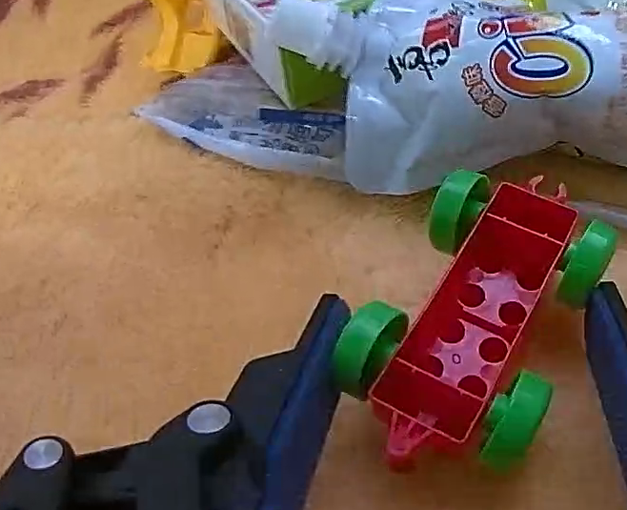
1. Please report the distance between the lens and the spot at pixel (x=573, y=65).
~126 mm
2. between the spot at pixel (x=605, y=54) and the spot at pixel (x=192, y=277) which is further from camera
The spot at pixel (x=192, y=277)
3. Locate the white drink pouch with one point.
(x=560, y=91)
